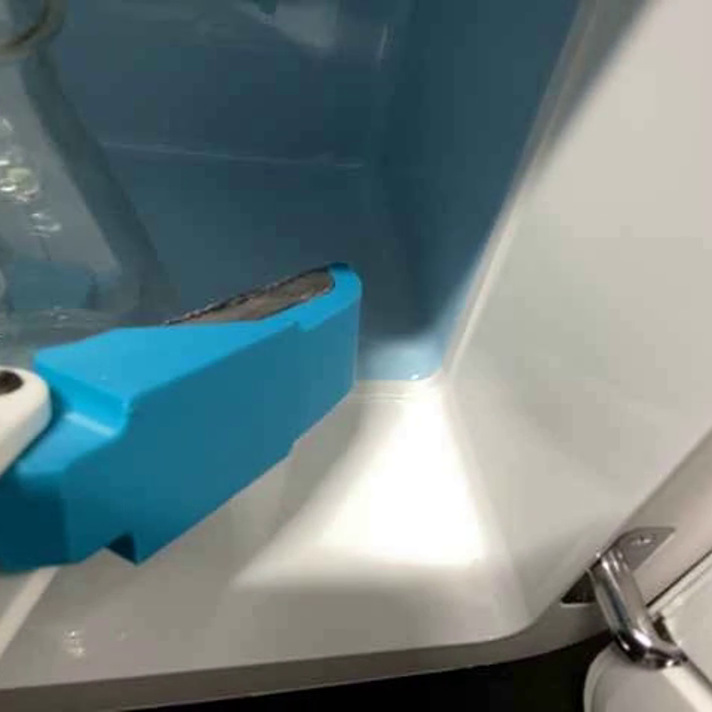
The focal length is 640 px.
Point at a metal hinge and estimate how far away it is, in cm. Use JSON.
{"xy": [643, 638], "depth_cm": 13.2}
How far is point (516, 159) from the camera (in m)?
0.164
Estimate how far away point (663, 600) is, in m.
0.133
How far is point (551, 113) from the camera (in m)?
0.149
